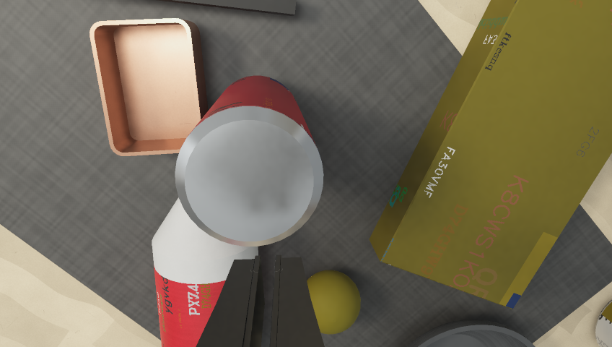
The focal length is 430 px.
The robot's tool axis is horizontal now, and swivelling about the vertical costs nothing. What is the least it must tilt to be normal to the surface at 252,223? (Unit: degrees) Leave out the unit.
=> 90
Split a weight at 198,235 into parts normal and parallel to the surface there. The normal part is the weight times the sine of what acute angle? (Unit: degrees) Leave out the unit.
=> 57
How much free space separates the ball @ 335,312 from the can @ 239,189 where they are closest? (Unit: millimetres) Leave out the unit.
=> 86
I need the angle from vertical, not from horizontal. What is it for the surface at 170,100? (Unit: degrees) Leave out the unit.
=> 90
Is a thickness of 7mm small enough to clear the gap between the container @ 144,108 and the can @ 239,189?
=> no
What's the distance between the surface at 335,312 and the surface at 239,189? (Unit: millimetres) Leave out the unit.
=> 158
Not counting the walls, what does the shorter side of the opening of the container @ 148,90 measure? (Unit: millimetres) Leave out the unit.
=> 48
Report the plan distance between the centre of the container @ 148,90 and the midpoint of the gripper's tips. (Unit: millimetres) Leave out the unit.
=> 75
